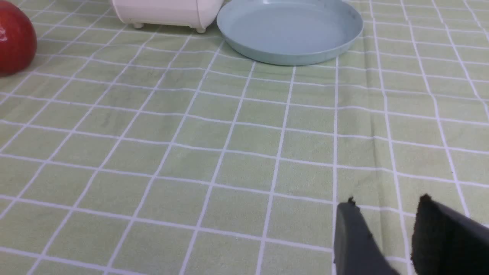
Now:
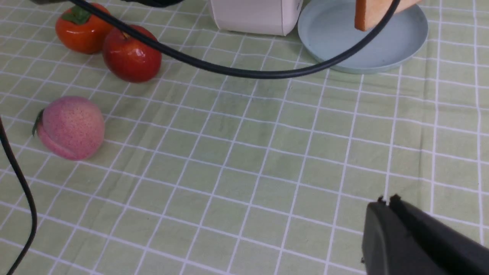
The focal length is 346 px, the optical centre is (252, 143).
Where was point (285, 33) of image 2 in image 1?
[203, 25]
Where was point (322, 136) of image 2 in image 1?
[246, 128]
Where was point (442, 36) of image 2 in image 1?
[377, 34]
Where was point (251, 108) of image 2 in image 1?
[152, 101]
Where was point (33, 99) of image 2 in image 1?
out of view
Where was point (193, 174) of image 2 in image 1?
[49, 181]
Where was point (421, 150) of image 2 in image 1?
[374, 137]
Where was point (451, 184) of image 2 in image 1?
[419, 174]
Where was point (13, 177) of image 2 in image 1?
out of view
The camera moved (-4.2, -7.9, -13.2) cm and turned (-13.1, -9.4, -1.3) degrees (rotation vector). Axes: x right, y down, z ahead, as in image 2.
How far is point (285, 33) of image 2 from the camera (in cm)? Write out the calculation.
Match in image 1: (203, 25)
Lens distortion: small
Without the rotation = (203, 25) rotated by (13.1, 9.4, 1.3) degrees = (262, -72)
Disparity in y = -72 - 33 = -105 px
Pixels from centre = -72 - 143 = -215 px
Depth = (focal length × move down - pixels from centre × move ahead) / disparity = (346 × (-7.9) - (-215) × (-13.2)) / (-105) = (-2733.4 - 2838) / (-105) = -5571.4 / (-105) = 53.1 cm
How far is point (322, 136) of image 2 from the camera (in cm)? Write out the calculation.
Match in image 1: (246, 128)
Lens distortion: small
Without the rotation = (246, 128) rotated by (13.1, 9.4, 1.3) degrees = (306, 46)
Disparity in y = 46 - 136 = -90 px
Pixels from centre = 46 - 143 = -97 px
Depth = (focal length × move down - pixels from centre × move ahead) / disparity = (346 × (-7.9) - (-97) × (-13.2)) / (-90) = (-2733.4 - 1280.4) / (-90) = -4013.8 / (-90) = 44.6 cm
